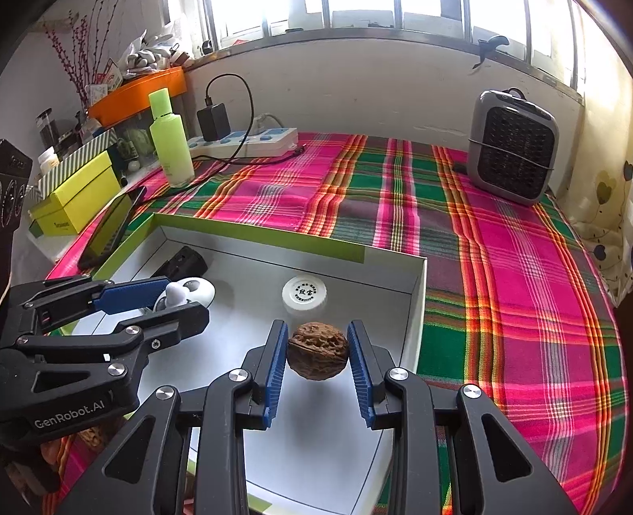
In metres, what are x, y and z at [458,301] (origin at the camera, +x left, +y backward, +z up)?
(-0.100, -0.151, -0.030)

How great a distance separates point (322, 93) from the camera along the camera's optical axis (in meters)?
0.43

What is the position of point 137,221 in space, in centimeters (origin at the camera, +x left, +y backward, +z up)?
(24.1, -26.7, 5.1)

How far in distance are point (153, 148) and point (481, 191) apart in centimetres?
65.4

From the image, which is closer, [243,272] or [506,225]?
[243,272]

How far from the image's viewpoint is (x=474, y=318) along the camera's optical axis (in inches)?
5.47

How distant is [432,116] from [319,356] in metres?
0.49

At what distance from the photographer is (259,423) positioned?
0.06m

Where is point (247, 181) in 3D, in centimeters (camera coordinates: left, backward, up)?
(8.4, -28.7, 9.4)

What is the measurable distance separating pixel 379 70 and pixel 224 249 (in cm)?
44.2

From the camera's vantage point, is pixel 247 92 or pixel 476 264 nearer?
pixel 476 264

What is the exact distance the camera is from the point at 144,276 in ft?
0.62

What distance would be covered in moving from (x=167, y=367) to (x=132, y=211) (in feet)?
0.84

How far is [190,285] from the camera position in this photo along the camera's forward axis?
0.450 feet

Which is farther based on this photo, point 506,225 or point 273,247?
point 506,225

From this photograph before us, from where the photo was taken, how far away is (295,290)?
0.14m

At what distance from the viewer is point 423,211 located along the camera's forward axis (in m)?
0.22

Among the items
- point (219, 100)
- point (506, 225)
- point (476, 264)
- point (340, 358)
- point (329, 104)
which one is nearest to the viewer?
point (340, 358)

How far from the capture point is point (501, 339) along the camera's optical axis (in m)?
0.12

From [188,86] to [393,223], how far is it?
0.64 meters

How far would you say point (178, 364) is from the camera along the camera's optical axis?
0.13 m

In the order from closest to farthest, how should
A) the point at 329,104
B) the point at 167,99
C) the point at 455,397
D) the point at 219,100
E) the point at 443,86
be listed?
the point at 455,397, the point at 167,99, the point at 443,86, the point at 329,104, the point at 219,100

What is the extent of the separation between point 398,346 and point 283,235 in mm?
100
